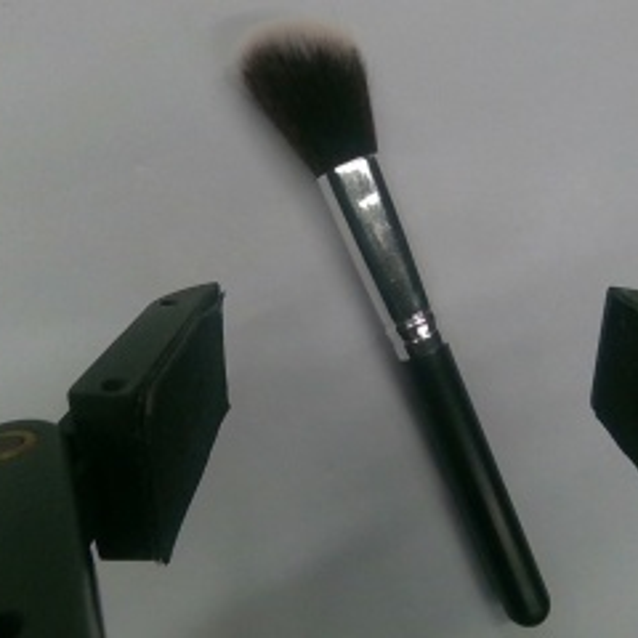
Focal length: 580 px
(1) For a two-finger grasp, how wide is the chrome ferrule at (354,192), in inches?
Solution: 0.5 inches
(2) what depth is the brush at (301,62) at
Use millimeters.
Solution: 122 millimeters
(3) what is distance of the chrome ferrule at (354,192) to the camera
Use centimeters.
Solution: 13.0 centimeters
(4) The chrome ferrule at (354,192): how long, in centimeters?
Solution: 4.6 centimeters
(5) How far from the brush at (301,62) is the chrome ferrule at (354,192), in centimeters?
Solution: 2.9 centimeters
